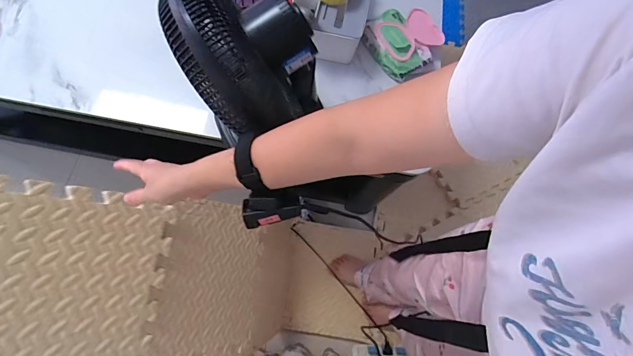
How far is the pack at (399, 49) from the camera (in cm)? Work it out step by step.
Endpoints: (386, 10), (427, 72)
Actual size ≈ 18.5 cm
Size in pixels = √((427 − 386)² + (72 − 10)²) = 74 px
Focal length ≈ 360 px
Distance from the camera = focal length × actual size / size in pixels = 360 × 18.5 / 74 = 90.0 cm
